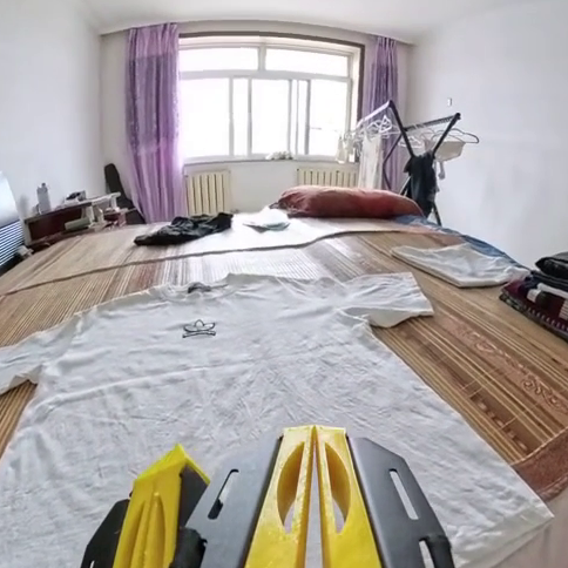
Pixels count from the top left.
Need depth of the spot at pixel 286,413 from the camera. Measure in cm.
49.0cm
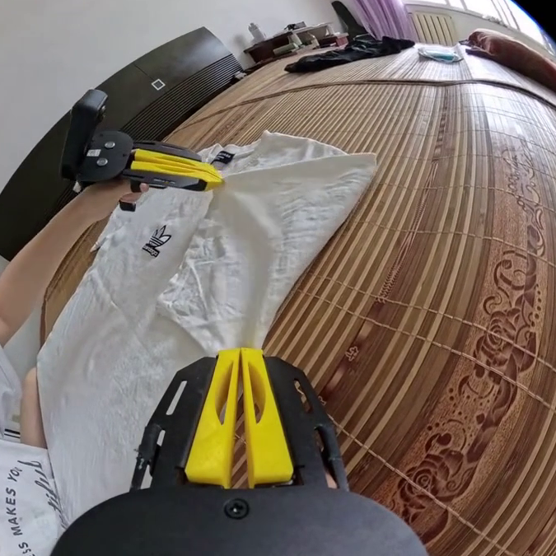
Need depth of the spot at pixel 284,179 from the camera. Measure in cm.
34.6cm
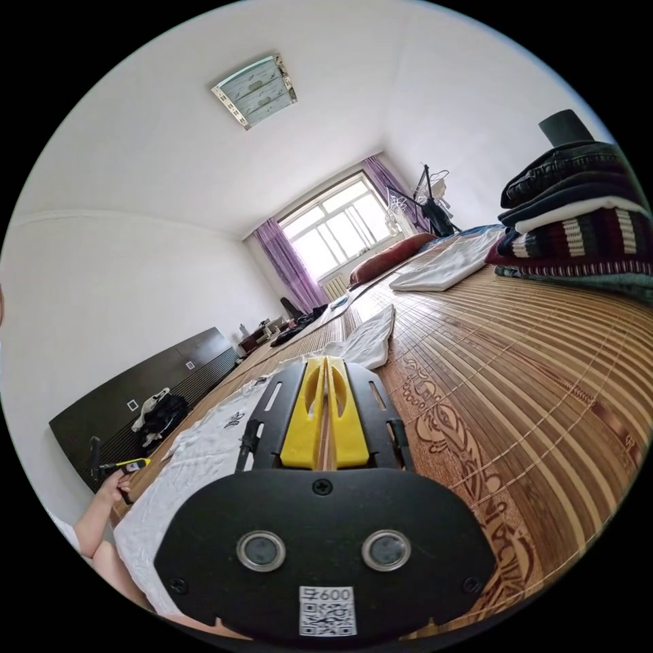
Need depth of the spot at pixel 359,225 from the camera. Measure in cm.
452.3cm
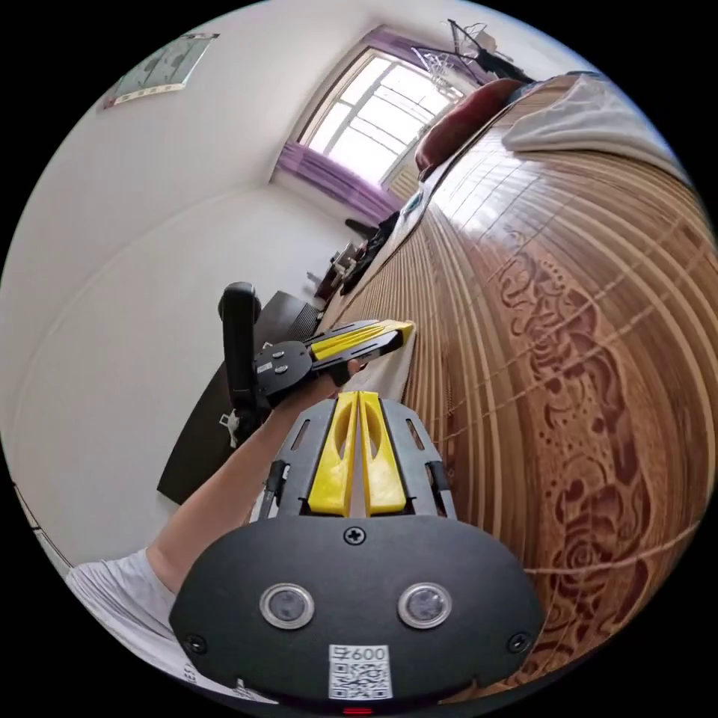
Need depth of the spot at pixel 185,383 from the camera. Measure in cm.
158.1cm
